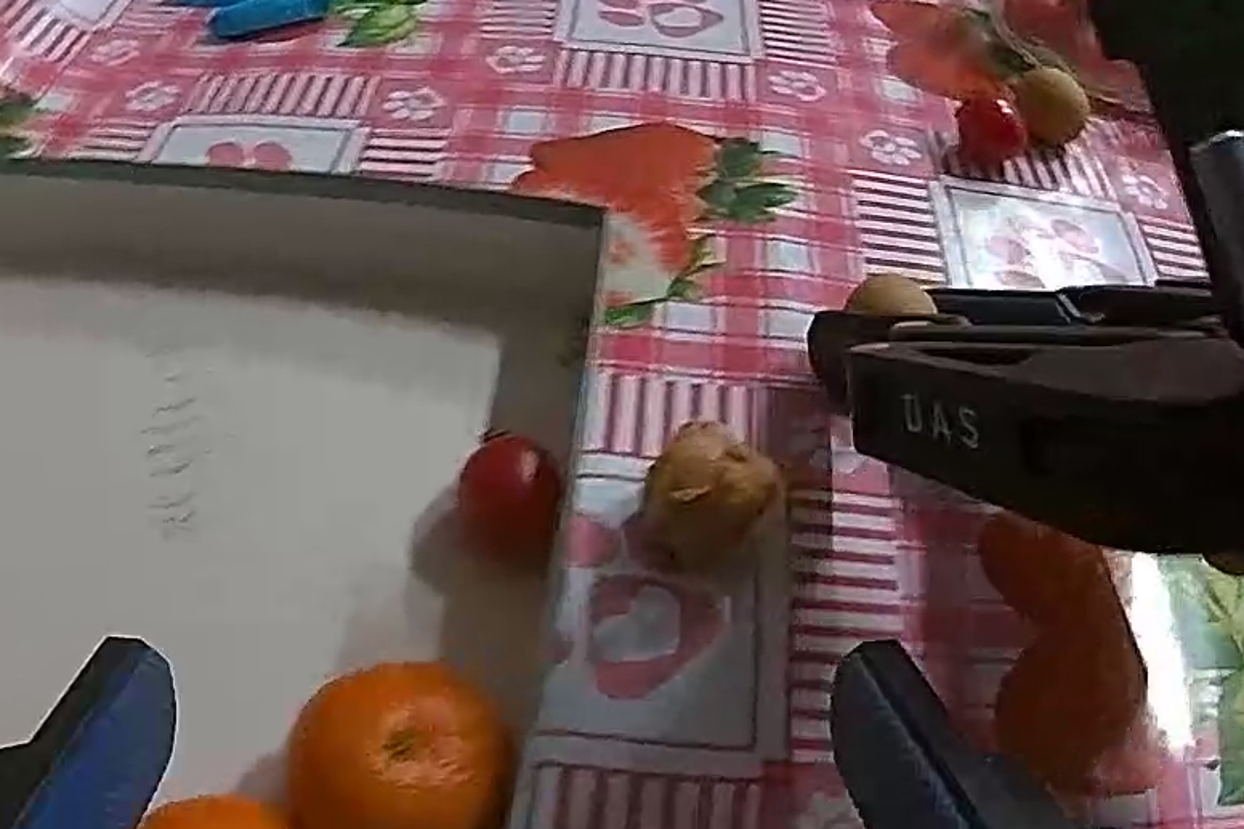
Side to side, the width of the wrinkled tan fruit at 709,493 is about 2.4 cm.
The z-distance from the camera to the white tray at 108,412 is 23.2 cm.
